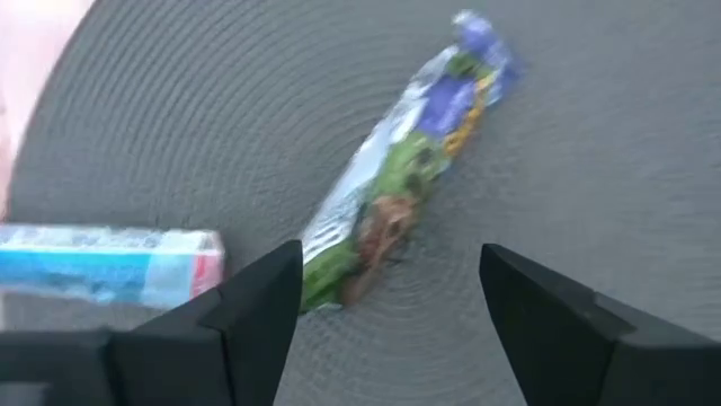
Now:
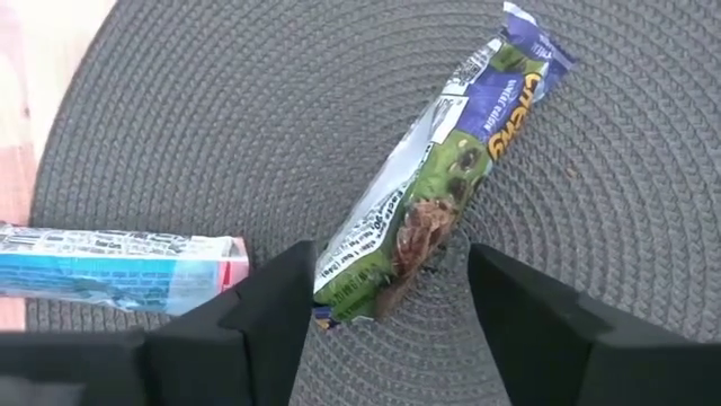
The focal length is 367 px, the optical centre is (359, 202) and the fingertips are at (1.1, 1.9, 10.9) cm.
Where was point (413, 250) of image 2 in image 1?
[373, 242]
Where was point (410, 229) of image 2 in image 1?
[371, 222]
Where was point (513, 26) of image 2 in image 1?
[467, 35]
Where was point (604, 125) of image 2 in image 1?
[556, 126]
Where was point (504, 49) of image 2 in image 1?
[458, 56]
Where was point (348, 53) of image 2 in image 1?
[315, 58]
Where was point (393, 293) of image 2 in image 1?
[358, 282]
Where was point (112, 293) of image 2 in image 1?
[89, 286]
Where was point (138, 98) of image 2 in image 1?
[113, 99]
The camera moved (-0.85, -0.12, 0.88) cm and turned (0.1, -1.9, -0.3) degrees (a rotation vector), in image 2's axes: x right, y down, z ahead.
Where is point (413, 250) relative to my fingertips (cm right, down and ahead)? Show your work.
Match in image 1: (373, 242)
Lens distortion: small
With the camera's turn undone = (373, 242) rotated by (-0.1, 1.9, 0.3) degrees = (385, 243)
Disparity in x = 385 - 413 = -28 px
Pixels from centre = 385 - 359 = 26 px
Depth = (focal length · move right - pixels from centre · move ahead) / disparity = (367 · (-0.85) - 26 · 0.88) / (-28) = (-311.95 - 22.88) / (-28) = -334.83 / (-28) = 12.0 cm
Right of the camera = (x - centre x) · depth / focal length = (413 - 359) · 12.0 / 367 = 1.8 cm
Down from the camera = (y - centre y) · depth / focal length = (250 - 202) · 12.0 / 367 = 1.6 cm
From the fingertips = (right, down, depth) - fingertips = (1.8, 1.6, 12.0) - (1.1, 1.9, 10.9) = (0.7, -0.3, 1.1) cm
Between the fingers? maybe
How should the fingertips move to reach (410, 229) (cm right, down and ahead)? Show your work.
Match in image 1: (371, 222)
Lens distortion: small
With the camera's turn undone = (371, 222) rotated by (-0.1, 1.9, 0.3) degrees = (383, 223)
Disparity in x = 383 - 410 = -27 px
Pixels from centre = 383 - 359 = 24 px
Depth = (focal length · move right - pixels from centre · move ahead) / disparity = (367 · (-0.85) - 24 · 0.88) / (-27) = (-311.95 - 21.12) / (-27) = -333.07 / (-27) = 12.3 cm
Right of the camera = (x - centre x) · depth / focal length = (410 - 359) · 12.3 / 367 = 1.7 cm
Down from the camera = (y - centre y) · depth / focal length = (229 - 202) · 12.3 / 367 = 0.9 cm
From the fingertips = (right, down, depth) - fingertips = (1.7, 0.9, 12.3) - (1.1, 1.9, 10.9) = (0.6, -1.0, 1.4) cm
Between the fingers? no
